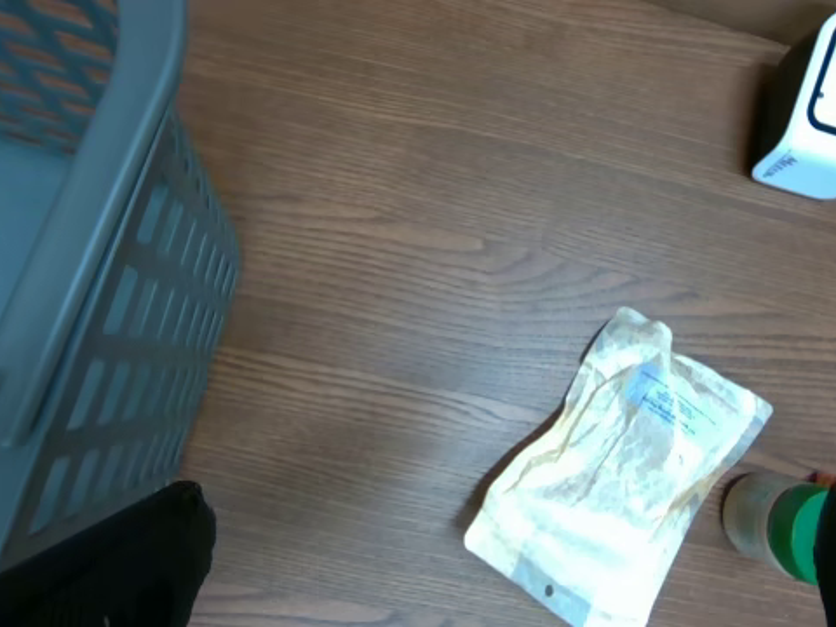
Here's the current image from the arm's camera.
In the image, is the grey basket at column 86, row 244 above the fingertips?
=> Yes.
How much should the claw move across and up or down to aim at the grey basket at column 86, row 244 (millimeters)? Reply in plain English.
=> Shift it 112 millimeters to the left and 21 millimeters up.
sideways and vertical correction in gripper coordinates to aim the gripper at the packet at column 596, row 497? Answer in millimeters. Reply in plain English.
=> The in-plane displacement from the gripper axis to the packet at column 596, row 497 amounts to 80 millimeters to the right and 230 millimeters down.
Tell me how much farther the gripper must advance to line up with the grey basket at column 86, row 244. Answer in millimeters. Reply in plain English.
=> 79 millimeters forward.
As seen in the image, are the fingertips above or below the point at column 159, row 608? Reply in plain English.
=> The fingertips appear above the point at column 159, row 608 in the image.
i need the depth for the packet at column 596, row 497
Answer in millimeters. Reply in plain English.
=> Depth: 414 millimeters.
